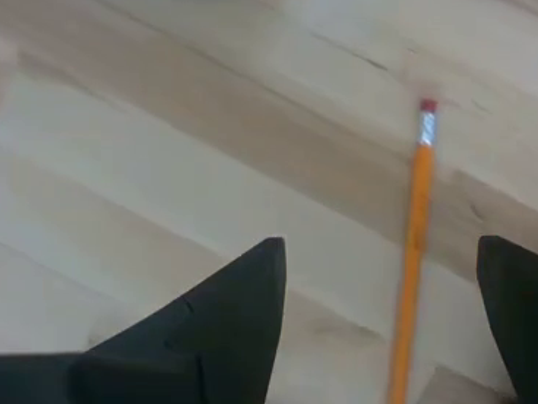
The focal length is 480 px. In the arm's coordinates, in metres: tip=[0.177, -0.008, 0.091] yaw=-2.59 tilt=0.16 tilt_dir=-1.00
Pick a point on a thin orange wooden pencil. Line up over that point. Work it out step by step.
Thin orange wooden pencil: at (424, 160)
Going straight down, the gripper lands at: (360, 167)
Error right in the image ≈ 0.029 m
Error up in the image ≈ 0.003 m
Image right, in the arm's axes = (cos(yaw), sin(yaw)) = (cos(-2.59), sin(-2.59)) = (-0.852, -0.524)
Image up, in the arm's axes = (-sin(yaw), cos(yaw)) = (0.524, -0.852)
Move = error right × image right + error up × image up = 0.029 × (-0.852, -0.524) + 0.003 × (0.524, -0.852) = (-0.023, -0.018) m
New position = tip + move = (0.177, -0.008) + (-0.023, -0.018) = (0.154, -0.026) m
Distance to move = √((-0.023)² + (-0.018)²) = 0.029 m
Lined up to begin with (within 0.02 m)? 0.029 ≥ 0.02, so no
